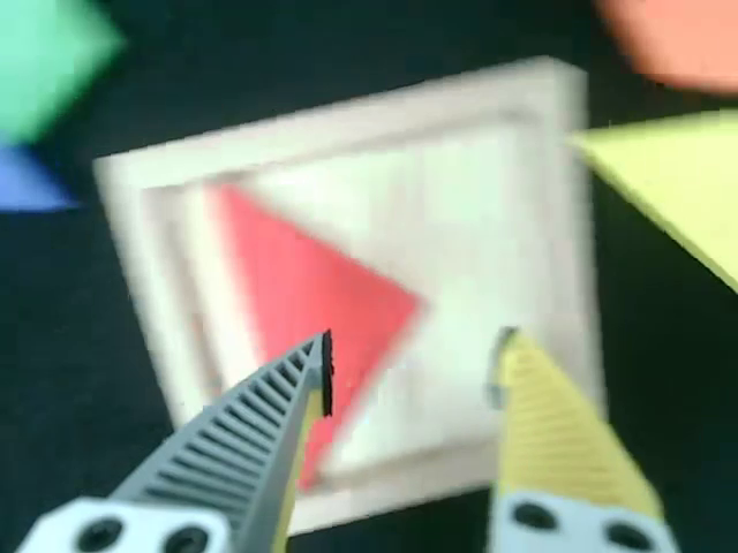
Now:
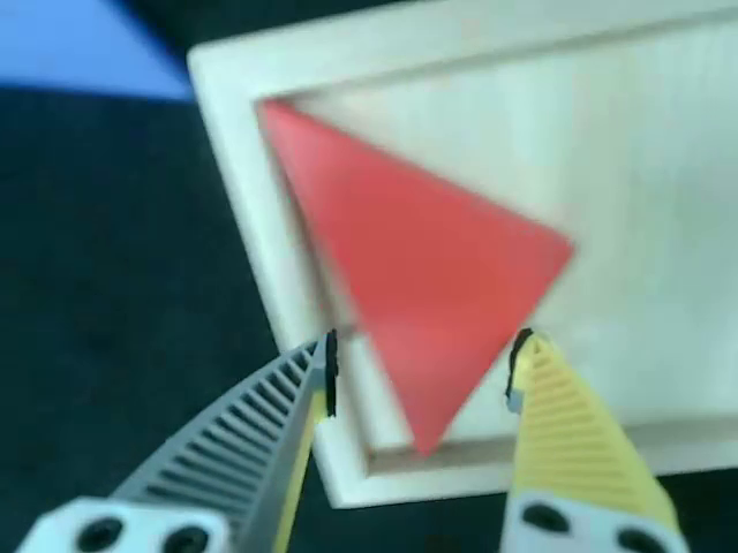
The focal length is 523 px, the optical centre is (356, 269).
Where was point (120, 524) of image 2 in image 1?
on the gripper
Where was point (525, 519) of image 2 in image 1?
on the gripper
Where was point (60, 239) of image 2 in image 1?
out of view
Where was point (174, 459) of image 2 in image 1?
on the gripper
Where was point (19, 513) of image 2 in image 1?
out of view
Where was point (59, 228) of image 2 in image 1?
out of view
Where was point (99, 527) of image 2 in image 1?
on the gripper
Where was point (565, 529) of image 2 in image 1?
on the gripper
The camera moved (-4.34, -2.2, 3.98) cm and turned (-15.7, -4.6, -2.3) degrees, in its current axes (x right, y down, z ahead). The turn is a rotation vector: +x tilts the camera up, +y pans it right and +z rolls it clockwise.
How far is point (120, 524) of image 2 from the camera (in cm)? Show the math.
Match in image 1: it moves with the camera, so can't triangulate
Estimated depth ~ 7.1 cm
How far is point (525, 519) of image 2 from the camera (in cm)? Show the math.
Match in image 1: it moves with the camera, so can't triangulate
Estimated depth ~ 7.4 cm
